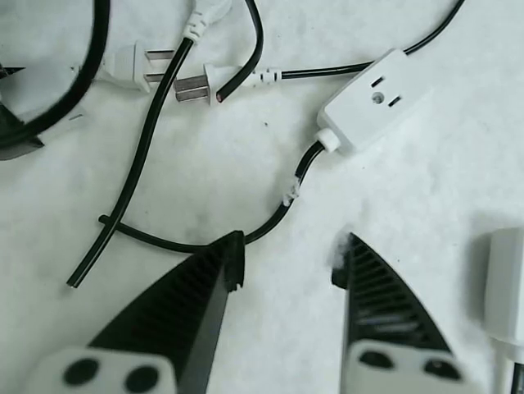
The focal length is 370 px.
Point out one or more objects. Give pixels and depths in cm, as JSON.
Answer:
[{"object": "white outlet socket", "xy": [375, 100], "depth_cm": 17.4}]

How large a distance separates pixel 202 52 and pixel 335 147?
8.9 cm

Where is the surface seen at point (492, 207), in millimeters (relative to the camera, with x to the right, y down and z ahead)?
(110, 5, 182)

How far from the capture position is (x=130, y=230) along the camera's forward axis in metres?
0.172

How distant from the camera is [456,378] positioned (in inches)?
2.81

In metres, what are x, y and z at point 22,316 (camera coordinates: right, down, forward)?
(-0.113, 0.054, 0.169)

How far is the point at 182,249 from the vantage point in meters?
0.171

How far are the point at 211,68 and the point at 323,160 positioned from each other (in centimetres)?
7.0

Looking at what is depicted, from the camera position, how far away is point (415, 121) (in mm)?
191

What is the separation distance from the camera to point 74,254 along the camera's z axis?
17.5 cm

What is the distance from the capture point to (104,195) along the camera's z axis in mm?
181

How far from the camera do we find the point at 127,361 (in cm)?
7.2

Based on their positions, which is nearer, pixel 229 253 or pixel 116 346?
pixel 116 346

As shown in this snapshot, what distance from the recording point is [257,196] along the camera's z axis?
18.2 centimetres

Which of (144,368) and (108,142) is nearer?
(144,368)

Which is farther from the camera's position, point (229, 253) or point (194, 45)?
point (194, 45)

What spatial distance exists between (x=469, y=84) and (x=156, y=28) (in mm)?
170

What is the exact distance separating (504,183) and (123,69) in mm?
197
